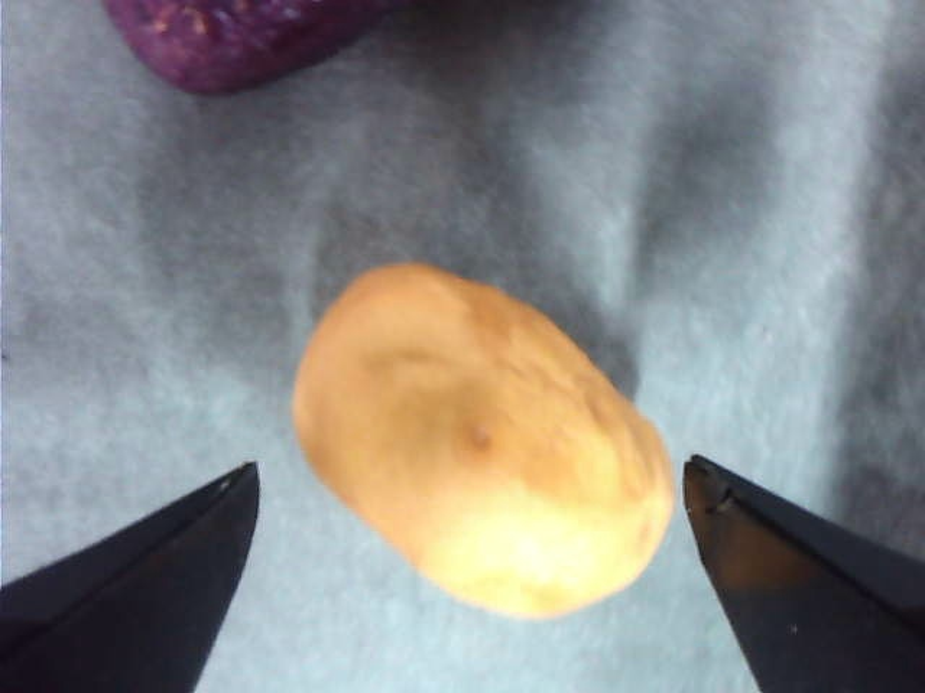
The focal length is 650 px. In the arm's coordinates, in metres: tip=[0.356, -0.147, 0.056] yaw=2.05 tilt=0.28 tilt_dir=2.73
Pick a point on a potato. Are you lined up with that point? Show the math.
Potato: pixel (484, 441)
Where the gripper would land: (473, 480)
Gap right in the picture ≈ 0.001 m
Gap up in the picture ≈ 0.012 m
Picture right, in the arm's axes = (cos(yaw), sin(yaw)) = (cos(2.05), sin(2.05)) = (-0.461, 0.887)
Picture up, in the arm's axes = (-sin(yaw), cos(yaw)) = (-0.887, -0.461)
Move = gap right · picture right + gap up · picture up = 0.001 · (-0.461, 0.887) + 0.012 · (-0.887, -0.461) = (-0.011, -0.005) m
Target = tip + move = (0.356, -0.147) + (-0.011, -0.005) = (0.345, -0.152) m
Length of the move = √((-0.011)² + (-0.005)²) = 0.012 m
Lined up (within 0.02 m)? 0.012 < 0.02, so yes
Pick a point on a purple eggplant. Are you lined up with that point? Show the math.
Purple eggplant: pixel (233, 35)
Where the gripper would land: (473, 480)
Gap right in the picture ≈ -0.040 m
Gap up in the picture ≈ 0.085 m
Picture right, in the arm's axes = (cos(yaw), sin(yaw)) = (cos(2.05), sin(2.05)) = (-0.461, 0.887)
Picture up, in the arm's axes = (-sin(yaw), cos(yaw)) = (-0.887, -0.461)
Move = gap right · picture right + gap up · picture up = -0.040 · (-0.461, 0.887) + 0.085 · (-0.887, -0.461) = (-0.057, -0.075) m
Target = tip + move = (0.356, -0.147) + (-0.057, -0.075) = (0.299, -0.222) m
Length of the move = √((-0.057)² + (-0.075)²) = 0.094 m
Lined up (within 0.02 m)? 0.094 ≥ 0.02, so no
